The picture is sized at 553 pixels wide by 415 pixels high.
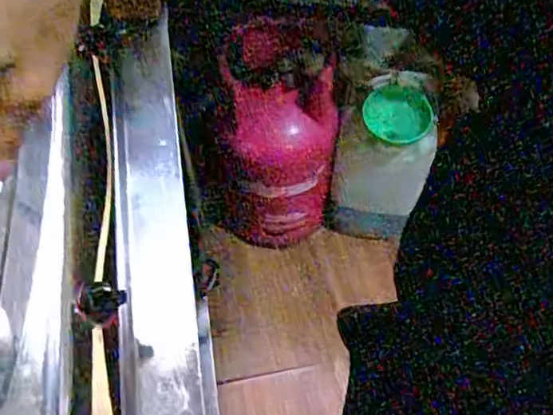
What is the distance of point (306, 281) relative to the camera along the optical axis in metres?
1.453

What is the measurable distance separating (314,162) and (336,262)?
0.894ft

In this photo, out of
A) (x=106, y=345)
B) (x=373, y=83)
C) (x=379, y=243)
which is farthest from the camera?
(x=379, y=243)

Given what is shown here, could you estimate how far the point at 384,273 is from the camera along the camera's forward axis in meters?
1.500

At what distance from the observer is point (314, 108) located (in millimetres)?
1267

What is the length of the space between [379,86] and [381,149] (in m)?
0.144

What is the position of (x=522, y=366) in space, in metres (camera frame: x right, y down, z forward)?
(0.196, 0.127, 0.468)

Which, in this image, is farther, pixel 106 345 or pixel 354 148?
pixel 354 148

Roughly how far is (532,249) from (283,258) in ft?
3.286

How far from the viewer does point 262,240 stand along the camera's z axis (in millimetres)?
1455

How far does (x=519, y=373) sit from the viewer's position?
1.539 ft

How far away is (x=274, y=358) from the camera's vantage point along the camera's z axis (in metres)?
1.444

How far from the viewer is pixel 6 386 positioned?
0.583 m

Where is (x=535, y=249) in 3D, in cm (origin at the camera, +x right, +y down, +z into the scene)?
(20.2, 3.3, 45.9)

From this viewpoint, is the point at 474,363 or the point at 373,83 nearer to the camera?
the point at 474,363

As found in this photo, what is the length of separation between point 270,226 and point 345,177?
218 millimetres

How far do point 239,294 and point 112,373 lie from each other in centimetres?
77.0

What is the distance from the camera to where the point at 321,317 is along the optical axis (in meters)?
1.469

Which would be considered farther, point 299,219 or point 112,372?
point 299,219

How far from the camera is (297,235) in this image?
1482mm

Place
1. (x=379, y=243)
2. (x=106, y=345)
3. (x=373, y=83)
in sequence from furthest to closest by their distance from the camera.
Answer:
1. (x=379, y=243)
2. (x=373, y=83)
3. (x=106, y=345)

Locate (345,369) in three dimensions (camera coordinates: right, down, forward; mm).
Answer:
(172, 405, 1473)

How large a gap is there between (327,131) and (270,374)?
60.2cm
